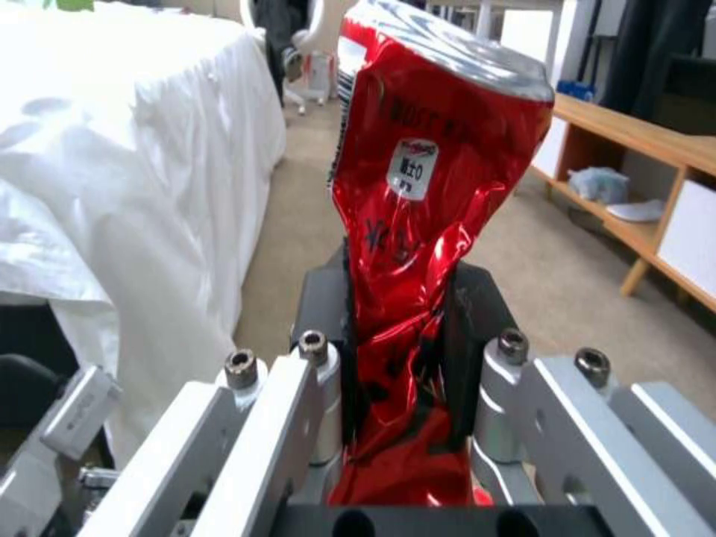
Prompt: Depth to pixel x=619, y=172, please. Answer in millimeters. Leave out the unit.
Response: 1465

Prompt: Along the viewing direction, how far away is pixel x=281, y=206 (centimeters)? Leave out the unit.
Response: 154.1

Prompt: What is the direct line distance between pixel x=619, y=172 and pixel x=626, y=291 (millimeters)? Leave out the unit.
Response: 454

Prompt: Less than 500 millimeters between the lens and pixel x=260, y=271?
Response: no

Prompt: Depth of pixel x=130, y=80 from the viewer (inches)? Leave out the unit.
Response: 22.9

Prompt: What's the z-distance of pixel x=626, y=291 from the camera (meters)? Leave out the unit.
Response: 1.221

